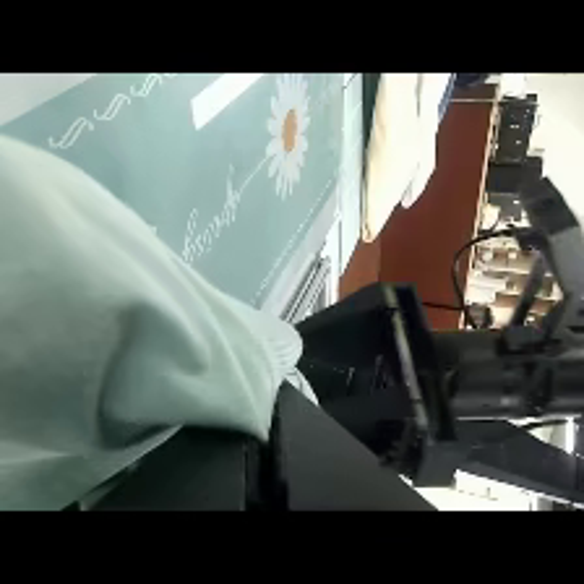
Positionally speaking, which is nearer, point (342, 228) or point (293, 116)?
point (293, 116)

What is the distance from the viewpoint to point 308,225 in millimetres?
700

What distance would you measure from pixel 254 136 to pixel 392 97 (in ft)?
1.418

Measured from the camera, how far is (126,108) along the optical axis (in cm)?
33.2

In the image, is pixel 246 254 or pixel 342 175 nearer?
pixel 246 254

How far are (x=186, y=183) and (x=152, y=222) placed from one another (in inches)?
1.82

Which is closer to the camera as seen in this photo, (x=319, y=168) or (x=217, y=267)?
(x=217, y=267)

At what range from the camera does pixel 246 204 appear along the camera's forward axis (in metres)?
0.514

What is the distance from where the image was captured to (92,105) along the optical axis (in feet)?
1.002

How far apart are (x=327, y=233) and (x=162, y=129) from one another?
429mm

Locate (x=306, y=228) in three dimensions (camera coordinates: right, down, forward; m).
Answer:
(0.038, -0.081, 0.689)

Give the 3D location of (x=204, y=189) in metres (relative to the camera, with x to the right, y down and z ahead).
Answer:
(-0.047, -0.079, 0.437)

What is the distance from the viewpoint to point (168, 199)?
391 mm

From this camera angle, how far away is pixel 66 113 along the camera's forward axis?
288 mm

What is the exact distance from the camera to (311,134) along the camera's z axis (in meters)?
0.652

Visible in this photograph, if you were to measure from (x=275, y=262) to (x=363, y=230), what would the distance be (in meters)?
0.428

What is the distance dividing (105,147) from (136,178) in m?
0.036

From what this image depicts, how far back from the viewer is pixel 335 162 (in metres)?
0.759

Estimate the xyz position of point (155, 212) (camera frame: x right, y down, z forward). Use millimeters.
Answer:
(-71, -54, 379)

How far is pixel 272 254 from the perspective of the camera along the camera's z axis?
597 mm
